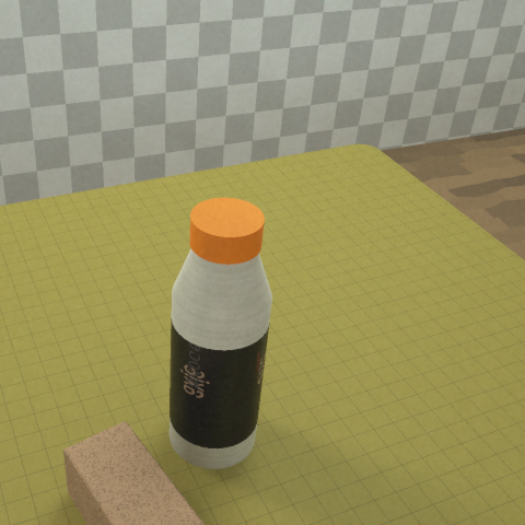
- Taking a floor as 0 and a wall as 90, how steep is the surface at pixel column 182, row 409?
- Approx. 90 degrees.
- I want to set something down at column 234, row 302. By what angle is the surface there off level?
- Approx. 71 degrees.
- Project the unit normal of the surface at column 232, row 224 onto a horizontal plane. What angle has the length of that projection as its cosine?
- Approx. 90 degrees.
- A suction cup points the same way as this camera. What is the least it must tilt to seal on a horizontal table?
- Approx. 55 degrees.
